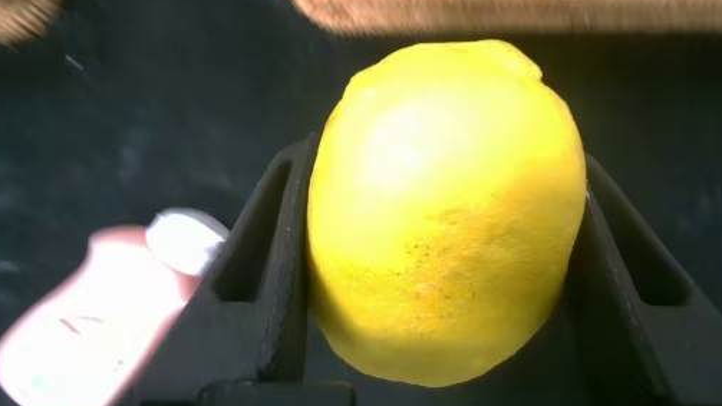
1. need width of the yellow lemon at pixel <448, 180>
5.7 cm.
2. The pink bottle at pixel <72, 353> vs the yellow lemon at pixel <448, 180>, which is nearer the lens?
The yellow lemon.
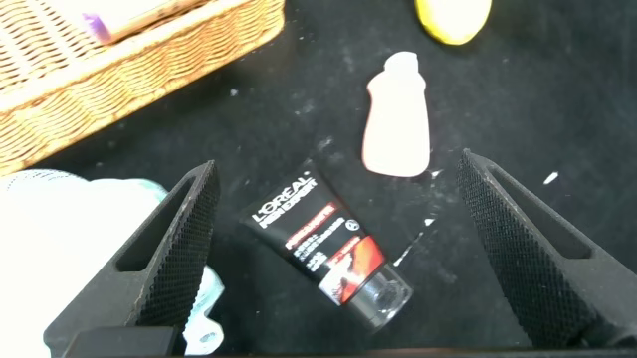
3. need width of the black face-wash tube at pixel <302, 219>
5.1 cm.
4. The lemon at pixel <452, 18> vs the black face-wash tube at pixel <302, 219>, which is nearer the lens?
The black face-wash tube.
